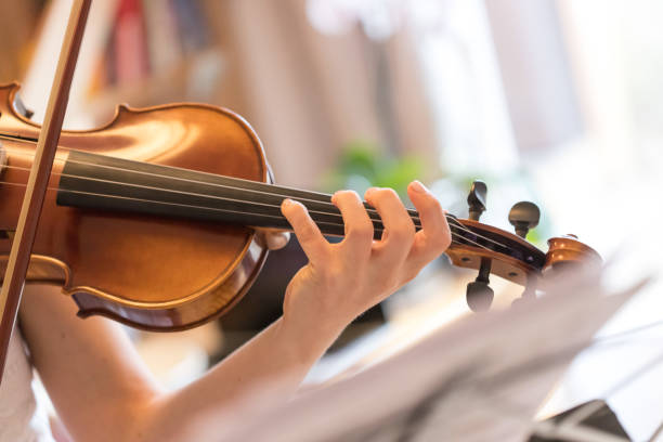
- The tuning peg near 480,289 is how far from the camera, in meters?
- 0.640m or so.
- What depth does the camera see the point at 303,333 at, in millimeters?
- Roughly 644mm from the viewpoint.
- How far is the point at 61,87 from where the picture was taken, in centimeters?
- The point at 61,87 sits about 63.9cm away.
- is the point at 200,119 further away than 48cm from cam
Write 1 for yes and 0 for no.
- 1
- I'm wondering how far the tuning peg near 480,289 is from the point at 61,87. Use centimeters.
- Close to 31.1cm.
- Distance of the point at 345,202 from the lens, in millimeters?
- 614mm, roughly.
